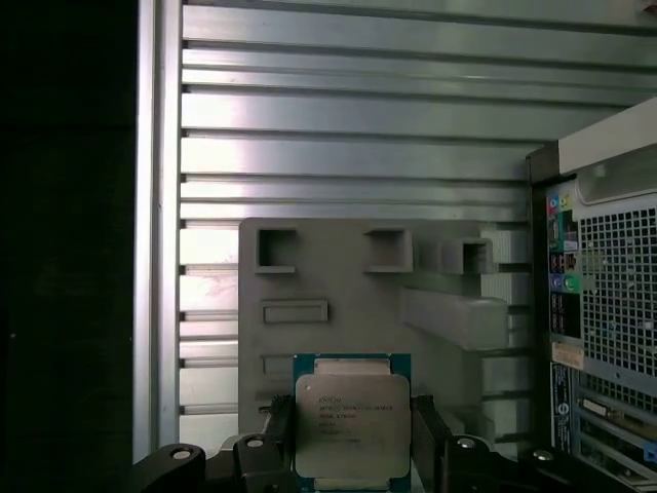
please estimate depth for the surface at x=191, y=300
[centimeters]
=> 35
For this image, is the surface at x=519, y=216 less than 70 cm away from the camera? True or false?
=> true
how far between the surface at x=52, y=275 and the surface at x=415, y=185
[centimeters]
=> 113
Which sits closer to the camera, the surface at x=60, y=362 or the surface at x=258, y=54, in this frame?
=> surface at x=258, y=54
